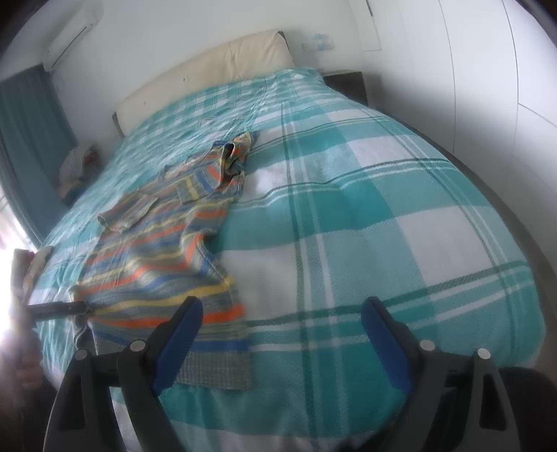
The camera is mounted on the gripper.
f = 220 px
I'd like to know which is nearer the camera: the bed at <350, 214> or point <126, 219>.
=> Looks like the bed at <350, 214>.
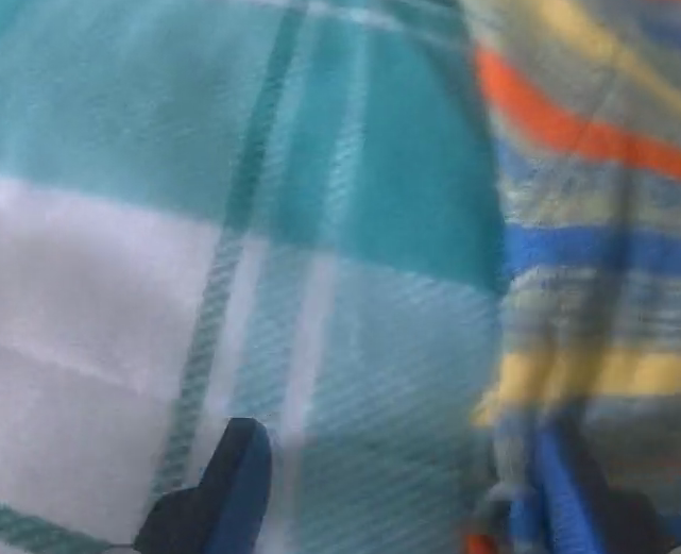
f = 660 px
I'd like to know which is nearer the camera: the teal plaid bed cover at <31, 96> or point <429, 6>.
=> Looks like the teal plaid bed cover at <31, 96>.
